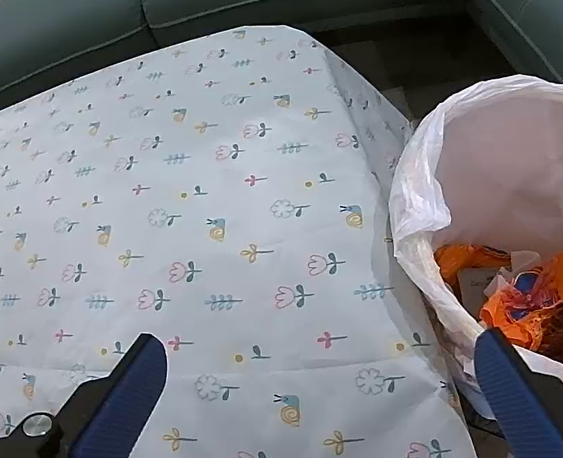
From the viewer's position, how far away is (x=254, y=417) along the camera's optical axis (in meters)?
0.234

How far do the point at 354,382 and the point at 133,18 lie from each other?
79.1 cm

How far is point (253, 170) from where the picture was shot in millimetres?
331

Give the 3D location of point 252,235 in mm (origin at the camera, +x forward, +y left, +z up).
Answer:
(300, 20, -5)

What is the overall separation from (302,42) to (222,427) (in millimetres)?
364

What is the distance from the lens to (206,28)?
773 millimetres

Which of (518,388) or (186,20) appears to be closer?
(518,388)

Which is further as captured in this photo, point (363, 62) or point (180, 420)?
point (363, 62)

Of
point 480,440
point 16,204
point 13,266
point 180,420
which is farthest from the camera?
point 16,204

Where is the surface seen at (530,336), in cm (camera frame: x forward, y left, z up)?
(32.1, -21.5, -9.6)

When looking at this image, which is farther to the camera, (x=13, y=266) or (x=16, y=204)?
(x=16, y=204)

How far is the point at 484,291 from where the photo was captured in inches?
16.74

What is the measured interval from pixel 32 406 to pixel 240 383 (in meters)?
0.162

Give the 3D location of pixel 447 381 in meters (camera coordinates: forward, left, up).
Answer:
(0.227, -0.096, -0.091)

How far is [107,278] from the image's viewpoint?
0.991ft

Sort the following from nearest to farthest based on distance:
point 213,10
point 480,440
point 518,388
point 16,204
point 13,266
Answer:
1. point 518,388
2. point 480,440
3. point 13,266
4. point 16,204
5. point 213,10

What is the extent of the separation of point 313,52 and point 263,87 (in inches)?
2.72

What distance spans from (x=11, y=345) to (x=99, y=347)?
0.090 m

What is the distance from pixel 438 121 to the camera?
0.278 m

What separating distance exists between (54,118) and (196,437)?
1.224ft

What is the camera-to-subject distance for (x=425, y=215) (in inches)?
9.71

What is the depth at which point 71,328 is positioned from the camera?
285 mm

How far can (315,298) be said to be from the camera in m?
0.267
